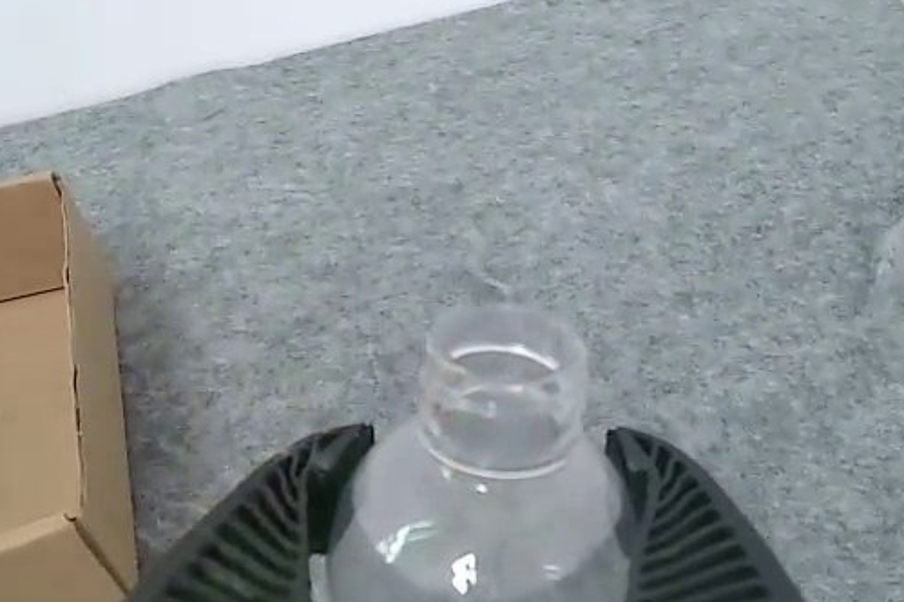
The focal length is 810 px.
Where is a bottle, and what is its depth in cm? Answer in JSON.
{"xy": [475, 566], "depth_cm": 10.8}
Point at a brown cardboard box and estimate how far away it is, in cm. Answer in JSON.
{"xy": [17, 503], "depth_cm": 27.0}
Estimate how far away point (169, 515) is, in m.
0.269
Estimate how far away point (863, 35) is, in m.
0.497
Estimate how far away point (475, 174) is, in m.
0.398
